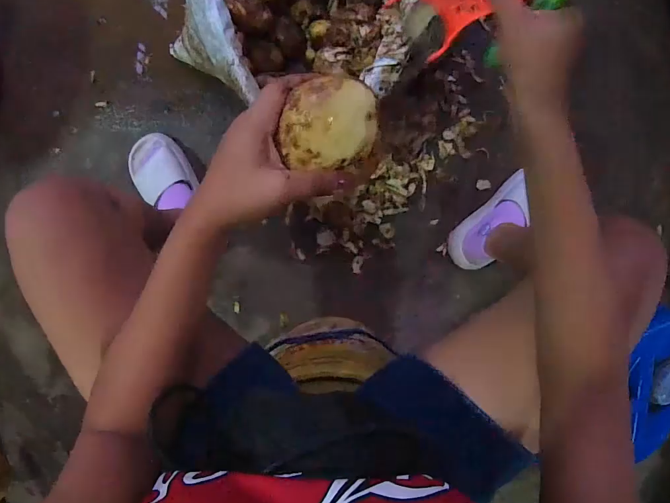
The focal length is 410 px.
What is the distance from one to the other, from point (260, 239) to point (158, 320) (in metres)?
0.500

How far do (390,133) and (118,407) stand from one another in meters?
0.652

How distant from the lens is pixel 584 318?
0.250 metres

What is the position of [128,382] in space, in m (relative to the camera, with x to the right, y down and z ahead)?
(-0.152, 0.098, 0.266)

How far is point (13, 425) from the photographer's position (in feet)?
2.804

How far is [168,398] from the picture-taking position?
0.997 ft

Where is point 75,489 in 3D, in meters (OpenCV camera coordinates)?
(-0.168, 0.161, 0.198)

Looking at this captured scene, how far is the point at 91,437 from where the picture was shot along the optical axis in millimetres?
242

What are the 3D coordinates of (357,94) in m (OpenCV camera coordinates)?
(0.019, -0.112, 0.279)

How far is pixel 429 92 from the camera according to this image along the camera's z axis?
0.736 m

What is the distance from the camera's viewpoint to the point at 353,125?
11.19 inches

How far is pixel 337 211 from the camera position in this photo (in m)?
0.766

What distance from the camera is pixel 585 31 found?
23.0 cm

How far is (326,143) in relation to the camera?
0.284 meters
